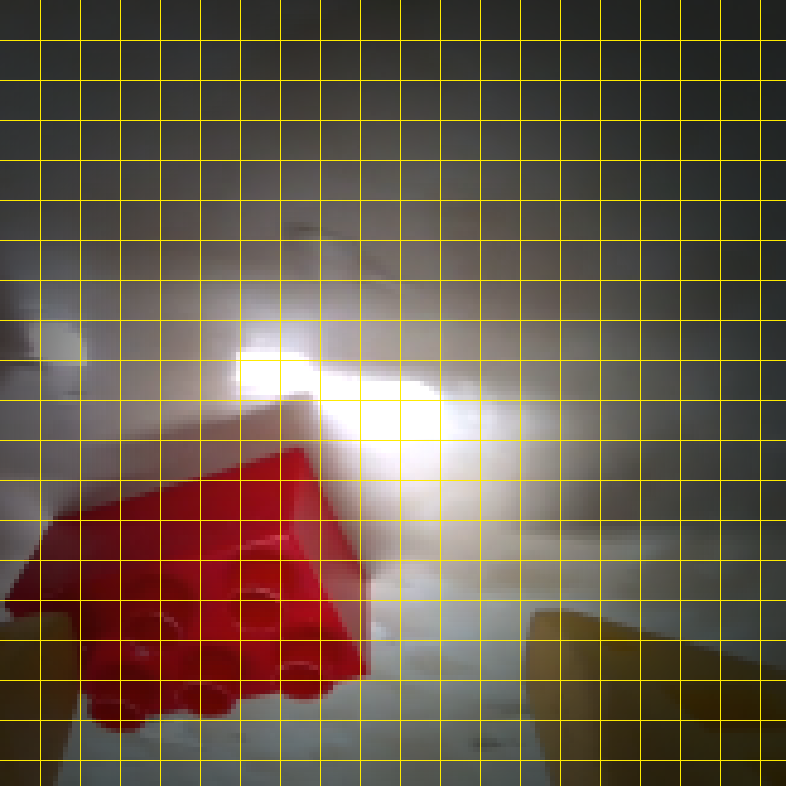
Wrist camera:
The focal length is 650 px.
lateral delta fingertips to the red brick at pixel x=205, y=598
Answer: Left 1.4 cm.
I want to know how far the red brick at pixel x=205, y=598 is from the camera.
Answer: 9.4 cm.
